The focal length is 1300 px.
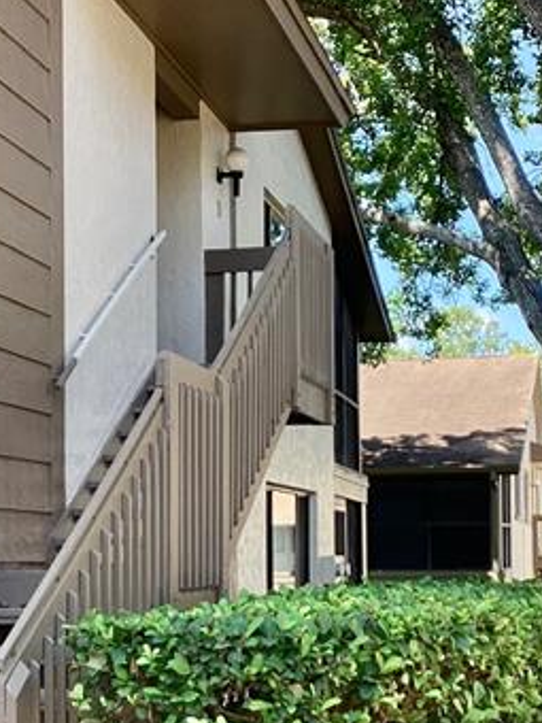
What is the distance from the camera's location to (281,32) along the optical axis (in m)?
9.53

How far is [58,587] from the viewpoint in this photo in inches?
218

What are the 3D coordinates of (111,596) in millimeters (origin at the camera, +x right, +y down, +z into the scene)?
(-774, 1141, 6236)

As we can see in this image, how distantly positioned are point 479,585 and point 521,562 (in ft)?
68.7

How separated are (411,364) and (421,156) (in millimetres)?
12861

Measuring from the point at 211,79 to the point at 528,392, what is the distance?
18.6 metres

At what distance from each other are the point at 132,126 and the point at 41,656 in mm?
4883

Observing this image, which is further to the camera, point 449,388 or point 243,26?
point 449,388

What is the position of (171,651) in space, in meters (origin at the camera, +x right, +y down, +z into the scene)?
(-0.37, 1.06, 4.67)

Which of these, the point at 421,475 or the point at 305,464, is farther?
the point at 421,475

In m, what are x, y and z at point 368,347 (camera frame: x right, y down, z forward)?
(1.74, -0.23, 23.16)

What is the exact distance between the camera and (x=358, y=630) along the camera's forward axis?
4755 millimetres

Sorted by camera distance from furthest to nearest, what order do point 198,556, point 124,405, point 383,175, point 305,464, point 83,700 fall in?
point 383,175 > point 305,464 > point 124,405 > point 198,556 > point 83,700

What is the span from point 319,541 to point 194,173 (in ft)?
19.1

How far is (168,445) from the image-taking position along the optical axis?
23.6ft

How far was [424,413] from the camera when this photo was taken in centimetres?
2759

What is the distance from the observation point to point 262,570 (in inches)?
487

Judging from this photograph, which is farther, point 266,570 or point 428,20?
point 428,20

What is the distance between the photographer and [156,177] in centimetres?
1044

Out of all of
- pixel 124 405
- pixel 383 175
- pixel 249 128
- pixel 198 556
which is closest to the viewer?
pixel 198 556

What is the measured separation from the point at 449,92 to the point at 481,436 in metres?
10.4

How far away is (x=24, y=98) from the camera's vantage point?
24.9 ft

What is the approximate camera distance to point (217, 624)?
4.72m
